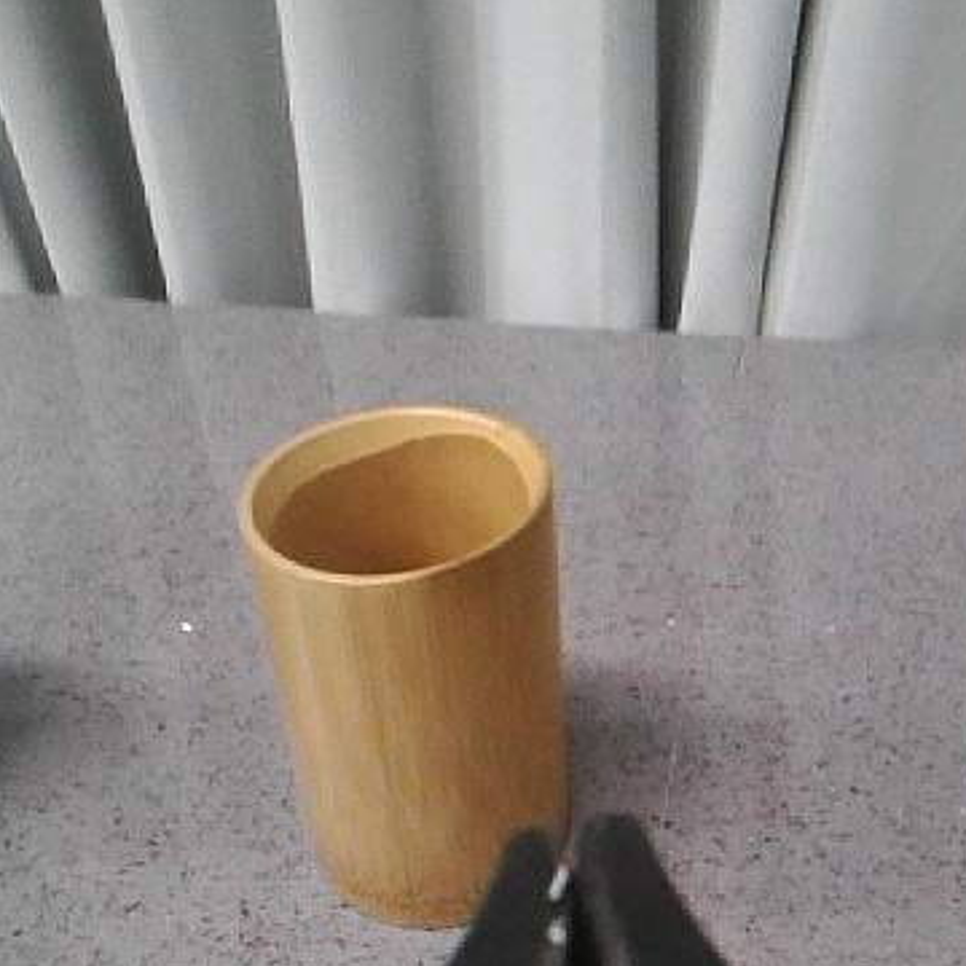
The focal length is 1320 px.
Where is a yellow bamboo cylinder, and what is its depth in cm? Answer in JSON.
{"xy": [398, 527], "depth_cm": 38.4}
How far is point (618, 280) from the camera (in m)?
0.674
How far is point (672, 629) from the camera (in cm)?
49.0
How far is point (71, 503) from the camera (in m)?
0.570
